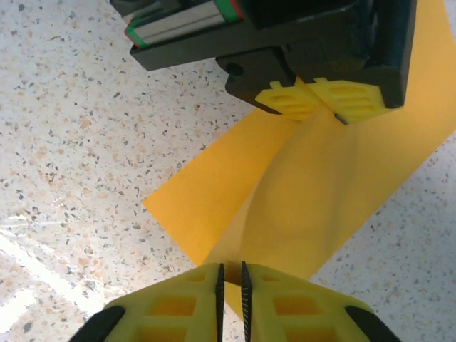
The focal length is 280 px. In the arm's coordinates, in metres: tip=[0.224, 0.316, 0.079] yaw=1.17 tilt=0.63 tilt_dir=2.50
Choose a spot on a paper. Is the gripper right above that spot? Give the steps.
Paper: at (335, 171)
Going straight down, the gripper lands at: (212, 251)
Offset right in the image ≈ 0.064 m
Offset up in the image ≈ 0.044 m
Image right, in the arm's axes = (cos(yaw), sin(yaw)) = (cos(1.17), sin(1.17)) = (0.390, 0.921)
Image up, in the arm's axes = (-sin(yaw), cos(yaw)) = (-0.921, 0.390)
Move = offset right * image right + offset up * image up = 0.064 * (0.390, 0.921) + 0.044 * (-0.921, 0.390) = (-0.016, 0.076) m
New position = tip + move = (0.224, 0.316) + (-0.016, 0.076) = (0.208, 0.392) m
Length of the move = sqrt((-0.016)^2 + 0.076^2) = 0.078 m
Lined up (within 0.02 m)? 0.078 >= 0.02, so no
